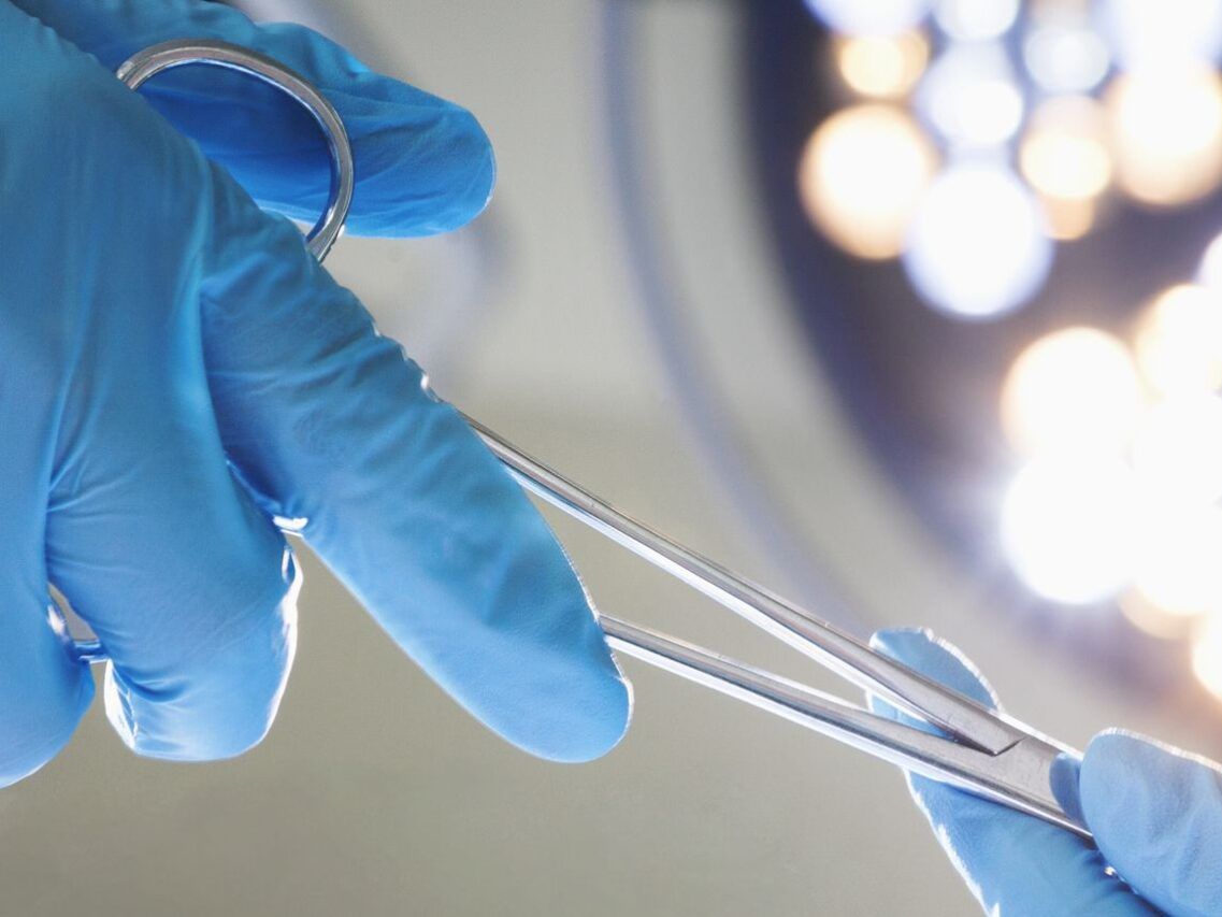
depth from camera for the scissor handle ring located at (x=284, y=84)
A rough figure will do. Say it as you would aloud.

twenty-one centimetres

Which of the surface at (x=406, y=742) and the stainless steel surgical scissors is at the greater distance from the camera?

the surface at (x=406, y=742)

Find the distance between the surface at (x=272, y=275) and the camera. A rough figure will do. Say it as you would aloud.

twenty-one centimetres

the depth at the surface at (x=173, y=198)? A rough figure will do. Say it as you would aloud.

twenty centimetres

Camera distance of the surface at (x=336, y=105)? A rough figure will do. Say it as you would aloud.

twenty-four centimetres

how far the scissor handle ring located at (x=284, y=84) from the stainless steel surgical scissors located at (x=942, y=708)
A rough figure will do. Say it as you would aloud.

ten centimetres

